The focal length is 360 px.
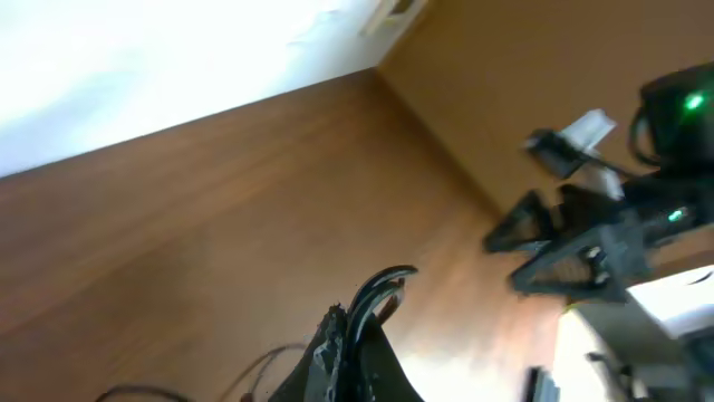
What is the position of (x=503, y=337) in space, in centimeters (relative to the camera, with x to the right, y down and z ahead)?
(28.9, 26.9, 71.4)

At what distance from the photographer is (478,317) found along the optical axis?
2.303ft

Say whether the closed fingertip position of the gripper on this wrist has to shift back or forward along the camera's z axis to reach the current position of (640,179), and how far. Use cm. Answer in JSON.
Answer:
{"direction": "forward", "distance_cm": 20.8}

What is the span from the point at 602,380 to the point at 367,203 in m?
2.564

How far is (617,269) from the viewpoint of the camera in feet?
0.859

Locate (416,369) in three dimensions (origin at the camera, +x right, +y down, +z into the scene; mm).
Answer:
(91, 258, 558)

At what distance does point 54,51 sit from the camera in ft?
1.041

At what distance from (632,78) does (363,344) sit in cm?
87.9

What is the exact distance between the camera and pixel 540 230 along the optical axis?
369 mm

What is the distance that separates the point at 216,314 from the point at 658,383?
10.896 feet

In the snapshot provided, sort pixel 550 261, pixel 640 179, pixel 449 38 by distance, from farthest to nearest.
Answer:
1. pixel 449 38
2. pixel 640 179
3. pixel 550 261

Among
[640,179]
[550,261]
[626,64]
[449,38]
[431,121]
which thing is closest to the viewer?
[550,261]

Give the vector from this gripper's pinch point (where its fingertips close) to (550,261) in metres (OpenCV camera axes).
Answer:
(0.150, 0.013, 0.183)

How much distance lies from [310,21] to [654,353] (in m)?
3.159

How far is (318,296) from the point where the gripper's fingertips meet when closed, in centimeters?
44.7

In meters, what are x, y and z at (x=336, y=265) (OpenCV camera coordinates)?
(-0.034, 0.100, 0.575)

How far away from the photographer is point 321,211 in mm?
617

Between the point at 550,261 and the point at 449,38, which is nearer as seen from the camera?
the point at 550,261

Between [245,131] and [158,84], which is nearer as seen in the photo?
[158,84]

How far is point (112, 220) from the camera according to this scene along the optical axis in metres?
0.424

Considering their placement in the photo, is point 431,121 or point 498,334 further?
point 431,121

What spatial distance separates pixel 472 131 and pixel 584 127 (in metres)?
0.648

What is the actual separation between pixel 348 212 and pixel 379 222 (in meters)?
0.070

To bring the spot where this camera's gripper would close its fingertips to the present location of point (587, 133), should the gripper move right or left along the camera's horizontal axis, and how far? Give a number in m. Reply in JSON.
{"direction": "right", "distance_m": 0.193}

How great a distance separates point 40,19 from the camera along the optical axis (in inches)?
11.36

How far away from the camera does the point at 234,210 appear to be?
52.3 cm

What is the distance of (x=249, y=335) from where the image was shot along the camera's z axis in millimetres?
444
